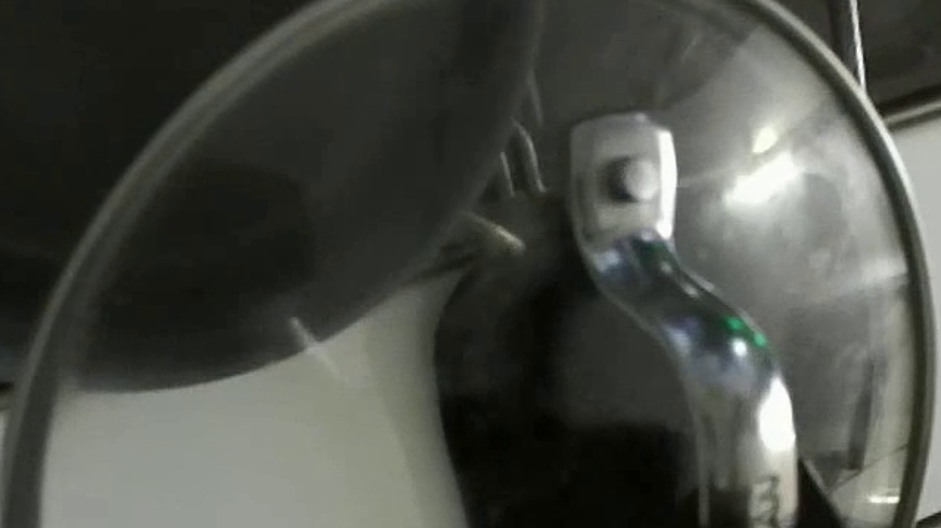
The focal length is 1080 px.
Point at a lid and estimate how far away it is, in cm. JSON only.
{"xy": [648, 332], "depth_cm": 15.2}
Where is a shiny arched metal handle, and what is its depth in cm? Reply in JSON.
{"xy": [623, 188], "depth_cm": 15.7}
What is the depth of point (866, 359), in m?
0.198
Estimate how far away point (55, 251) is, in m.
0.267
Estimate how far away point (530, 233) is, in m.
0.165
